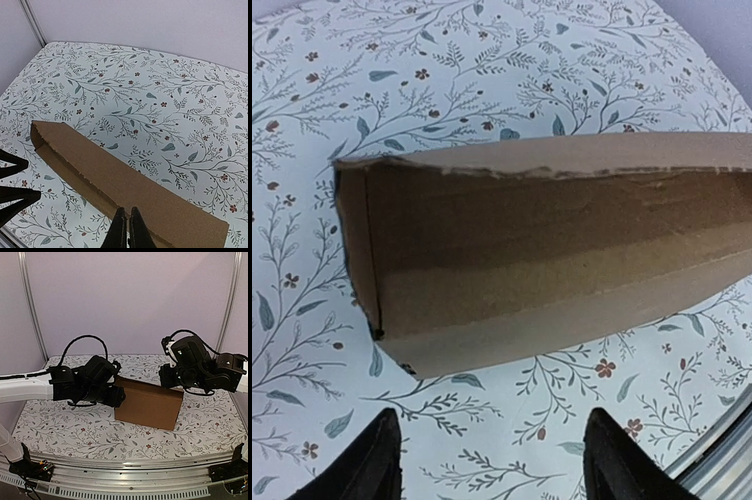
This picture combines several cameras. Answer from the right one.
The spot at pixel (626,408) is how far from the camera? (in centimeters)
About 28.0 centimeters
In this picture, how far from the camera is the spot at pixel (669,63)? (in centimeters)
About 45.0 centimeters
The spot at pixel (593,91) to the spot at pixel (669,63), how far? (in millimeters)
About 183 millimeters
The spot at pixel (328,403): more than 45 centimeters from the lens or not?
No
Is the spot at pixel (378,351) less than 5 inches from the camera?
No
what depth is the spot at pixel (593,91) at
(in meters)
About 0.390 meters
